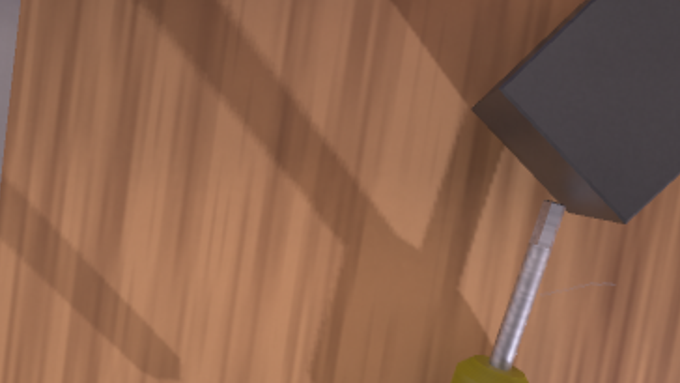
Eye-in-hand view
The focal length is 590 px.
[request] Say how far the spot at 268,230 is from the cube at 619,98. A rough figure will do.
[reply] 8 centimeters
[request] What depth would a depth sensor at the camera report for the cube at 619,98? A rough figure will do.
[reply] 10 centimeters
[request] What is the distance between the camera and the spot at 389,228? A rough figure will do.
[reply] 14 centimeters
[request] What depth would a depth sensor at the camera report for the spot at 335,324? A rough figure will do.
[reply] 14 centimeters
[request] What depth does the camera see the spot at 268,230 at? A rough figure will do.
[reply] 14 centimeters
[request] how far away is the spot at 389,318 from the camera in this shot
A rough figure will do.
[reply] 14 centimeters
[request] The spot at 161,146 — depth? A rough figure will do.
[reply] 14 centimeters
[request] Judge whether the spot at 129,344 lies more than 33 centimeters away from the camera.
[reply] No
